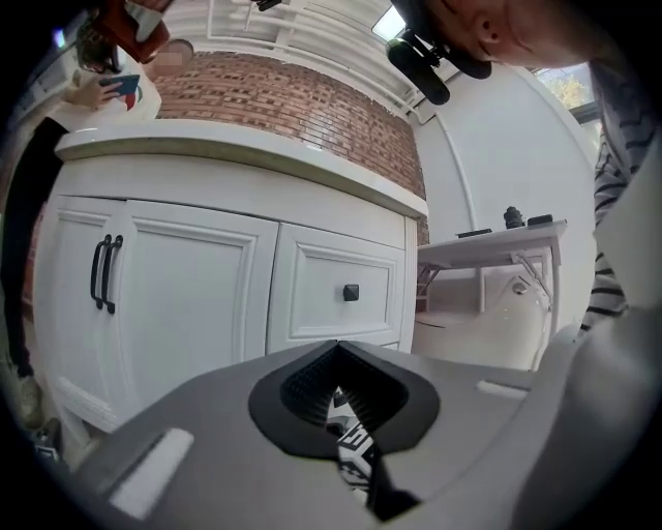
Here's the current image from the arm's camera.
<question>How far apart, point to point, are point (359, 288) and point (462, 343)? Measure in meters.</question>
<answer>I get 0.563 m.</answer>
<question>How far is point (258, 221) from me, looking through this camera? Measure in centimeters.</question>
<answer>The camera is 23.2 cm from point (258, 221).</answer>
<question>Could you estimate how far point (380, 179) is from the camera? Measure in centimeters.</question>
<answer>Maybe 30.1 cm.</answer>
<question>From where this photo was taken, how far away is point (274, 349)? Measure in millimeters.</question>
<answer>It's roughly 224 mm from the lens.</answer>
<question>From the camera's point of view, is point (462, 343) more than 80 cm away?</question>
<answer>No.</answer>
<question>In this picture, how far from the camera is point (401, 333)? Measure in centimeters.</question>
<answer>The camera is 33.8 cm from point (401, 333).</answer>
